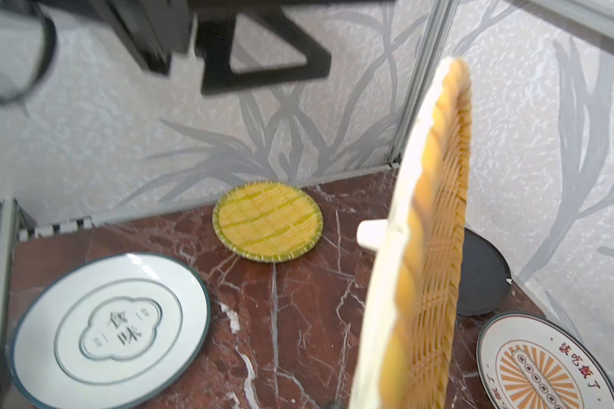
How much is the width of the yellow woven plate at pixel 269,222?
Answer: Approximately 17.8 centimetres.
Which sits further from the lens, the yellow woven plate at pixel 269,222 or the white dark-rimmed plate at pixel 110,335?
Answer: The yellow woven plate.
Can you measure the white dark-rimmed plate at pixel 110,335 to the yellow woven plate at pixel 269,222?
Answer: About 26.7 centimetres.
